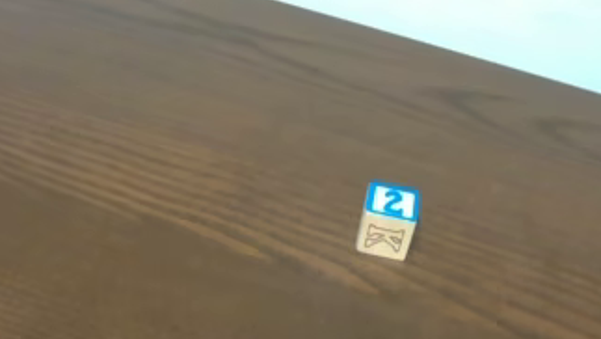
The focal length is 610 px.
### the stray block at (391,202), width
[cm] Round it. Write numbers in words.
Three centimetres

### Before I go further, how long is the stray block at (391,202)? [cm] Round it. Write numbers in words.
Four centimetres

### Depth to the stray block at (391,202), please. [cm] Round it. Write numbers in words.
Thirty-three centimetres

